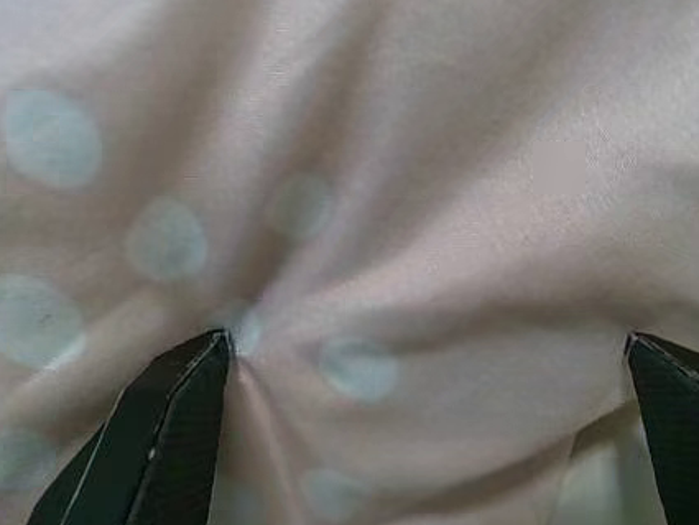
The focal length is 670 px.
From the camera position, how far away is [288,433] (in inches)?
4.49

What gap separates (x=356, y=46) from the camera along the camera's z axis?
0.297 feet

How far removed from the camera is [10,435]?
0.09 meters

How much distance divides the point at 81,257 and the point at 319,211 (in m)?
0.04

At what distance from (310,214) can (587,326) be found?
5.0 centimetres

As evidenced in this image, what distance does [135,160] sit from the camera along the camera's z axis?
3.54 inches

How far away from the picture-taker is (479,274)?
104mm

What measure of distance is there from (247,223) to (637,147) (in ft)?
0.20

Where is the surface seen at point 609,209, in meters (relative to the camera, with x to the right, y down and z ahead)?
(0.041, -0.008, 0.103)

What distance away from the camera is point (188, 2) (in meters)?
0.09

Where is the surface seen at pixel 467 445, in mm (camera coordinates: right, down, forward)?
(23, 35, 126)

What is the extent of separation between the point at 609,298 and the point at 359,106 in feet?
0.17

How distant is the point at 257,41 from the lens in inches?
3.50

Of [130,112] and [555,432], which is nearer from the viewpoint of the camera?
[130,112]

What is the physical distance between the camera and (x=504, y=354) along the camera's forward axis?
0.11m

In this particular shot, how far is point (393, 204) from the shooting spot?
104 millimetres

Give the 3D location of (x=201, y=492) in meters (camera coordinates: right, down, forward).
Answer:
(-0.021, 0.033, 0.096)

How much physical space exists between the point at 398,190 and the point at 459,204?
0.01 meters

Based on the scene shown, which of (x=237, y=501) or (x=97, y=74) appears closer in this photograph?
(x=97, y=74)

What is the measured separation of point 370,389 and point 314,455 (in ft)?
0.05
